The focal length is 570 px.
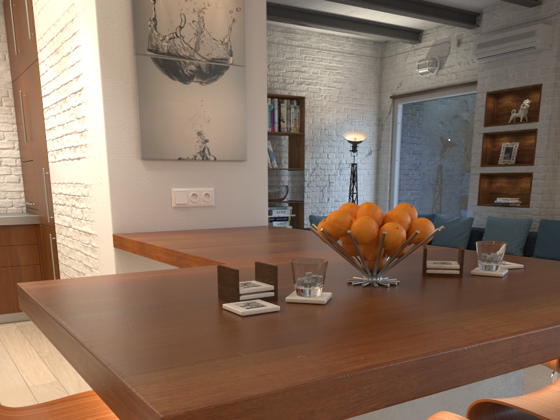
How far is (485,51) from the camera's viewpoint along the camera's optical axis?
6.57 m

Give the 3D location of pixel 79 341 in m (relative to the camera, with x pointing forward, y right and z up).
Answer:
(1.00, -0.36, -0.23)

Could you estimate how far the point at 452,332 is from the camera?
1.05 meters

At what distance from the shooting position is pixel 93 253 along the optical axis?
3486 millimetres

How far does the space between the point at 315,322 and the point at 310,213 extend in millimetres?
6815

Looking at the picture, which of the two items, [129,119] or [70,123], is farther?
[70,123]

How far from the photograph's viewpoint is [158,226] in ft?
10.7

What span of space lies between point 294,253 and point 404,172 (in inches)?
246

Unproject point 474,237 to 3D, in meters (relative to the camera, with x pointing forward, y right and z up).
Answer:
(6.52, 2.21, -0.32)

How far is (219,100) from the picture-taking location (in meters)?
3.43

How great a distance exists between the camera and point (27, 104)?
483 centimetres

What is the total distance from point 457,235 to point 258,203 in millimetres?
3658

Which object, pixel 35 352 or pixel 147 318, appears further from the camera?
pixel 35 352

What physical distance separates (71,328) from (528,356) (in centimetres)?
89

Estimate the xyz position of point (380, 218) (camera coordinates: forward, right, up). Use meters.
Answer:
(1.49, 0.26, -0.02)

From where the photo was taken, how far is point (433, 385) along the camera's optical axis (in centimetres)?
92

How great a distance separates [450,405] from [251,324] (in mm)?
779

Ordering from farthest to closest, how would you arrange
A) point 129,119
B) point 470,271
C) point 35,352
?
point 35,352 → point 129,119 → point 470,271

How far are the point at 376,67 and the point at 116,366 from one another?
805 centimetres

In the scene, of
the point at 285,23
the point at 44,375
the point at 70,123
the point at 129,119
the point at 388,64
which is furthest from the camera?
the point at 388,64

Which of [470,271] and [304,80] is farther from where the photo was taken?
[304,80]

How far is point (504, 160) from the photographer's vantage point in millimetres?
6624

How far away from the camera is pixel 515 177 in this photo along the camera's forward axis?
6.62m
